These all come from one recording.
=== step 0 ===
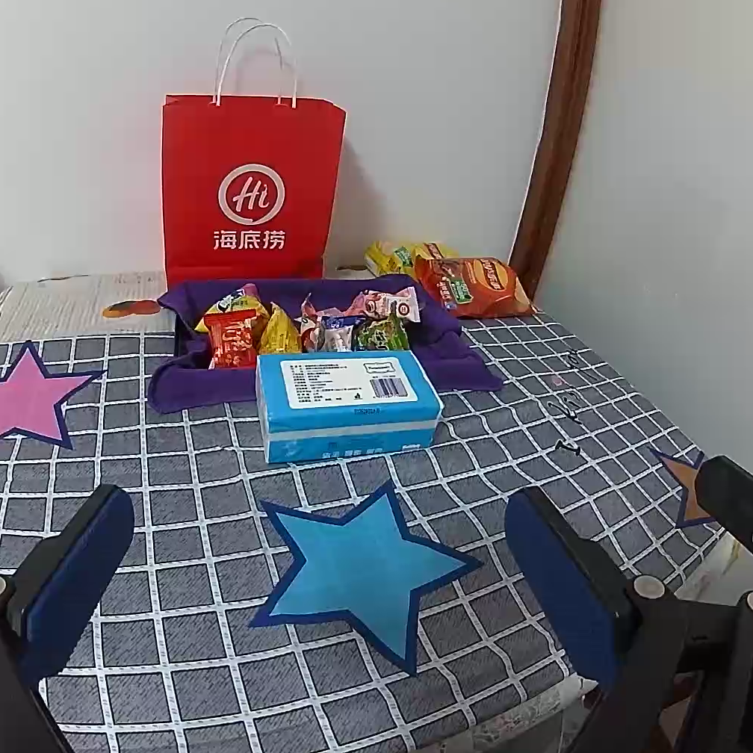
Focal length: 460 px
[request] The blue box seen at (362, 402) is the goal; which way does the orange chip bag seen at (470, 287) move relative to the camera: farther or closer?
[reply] closer
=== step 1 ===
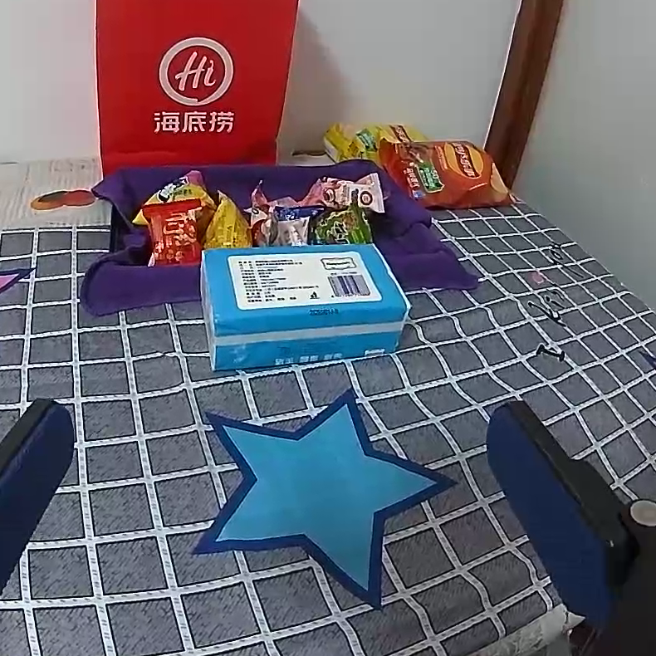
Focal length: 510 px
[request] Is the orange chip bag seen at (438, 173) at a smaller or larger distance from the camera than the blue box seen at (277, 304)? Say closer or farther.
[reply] farther
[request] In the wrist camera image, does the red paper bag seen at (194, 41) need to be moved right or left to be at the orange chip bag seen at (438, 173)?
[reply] right
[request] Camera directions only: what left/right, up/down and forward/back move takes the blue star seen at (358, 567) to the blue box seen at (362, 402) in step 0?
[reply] right: 0.008 m; up: 0.115 m; forward: 0.077 m
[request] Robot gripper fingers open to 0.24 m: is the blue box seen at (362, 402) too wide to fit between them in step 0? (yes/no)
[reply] no
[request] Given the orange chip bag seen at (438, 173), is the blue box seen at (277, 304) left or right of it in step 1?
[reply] left
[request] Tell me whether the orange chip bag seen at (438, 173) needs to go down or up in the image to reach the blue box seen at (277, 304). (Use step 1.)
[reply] down
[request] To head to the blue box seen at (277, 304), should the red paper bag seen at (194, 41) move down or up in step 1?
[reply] down
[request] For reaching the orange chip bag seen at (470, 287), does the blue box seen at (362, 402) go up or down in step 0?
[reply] up
